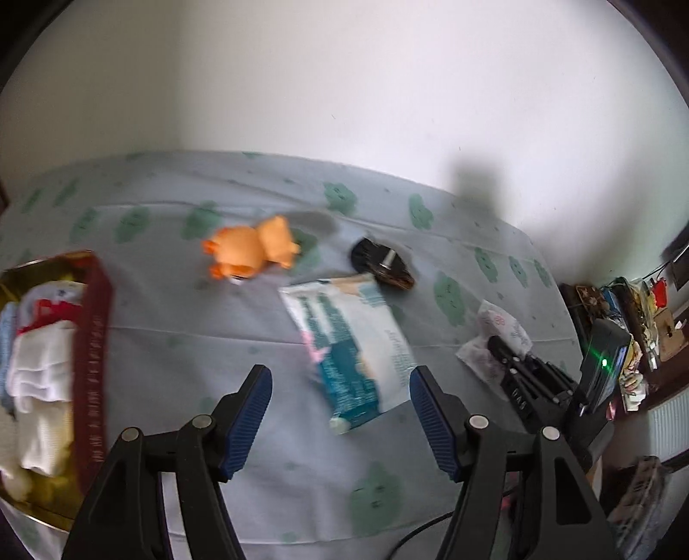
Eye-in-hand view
Reading the objects left to right like words in a sentence, does the wipes packet at pixel (360,350) come before or after the orange rubber animal toy?
after

With y pointing up, when moving the mouse from the wipes packet at pixel (360,350) to the orange rubber animal toy, is the vertical offset negative or positive?
positive

Would nudging the wipes packet at pixel (360,350) leftward in the camera's view give it more room from the orange rubber animal toy?
no

